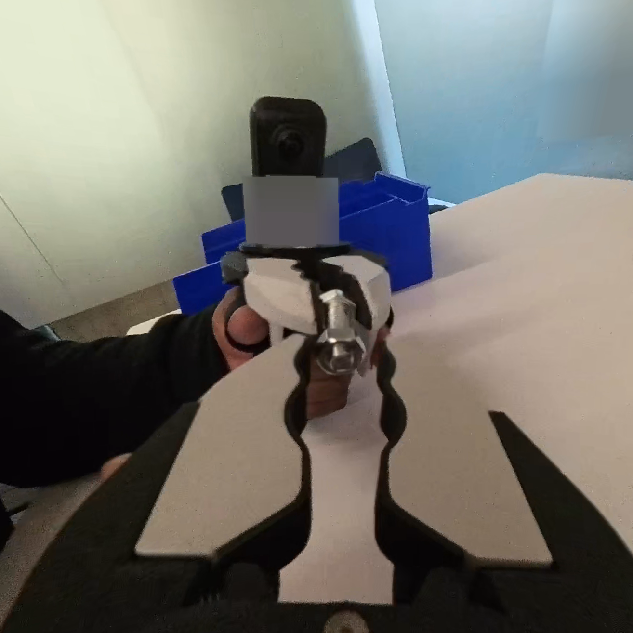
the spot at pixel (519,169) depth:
759 millimetres
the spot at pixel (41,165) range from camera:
1193 millimetres
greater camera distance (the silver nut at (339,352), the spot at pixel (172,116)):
the spot at pixel (172,116)
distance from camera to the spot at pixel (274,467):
73 millimetres
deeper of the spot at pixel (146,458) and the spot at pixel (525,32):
the spot at pixel (525,32)
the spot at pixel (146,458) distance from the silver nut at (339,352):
74 millimetres
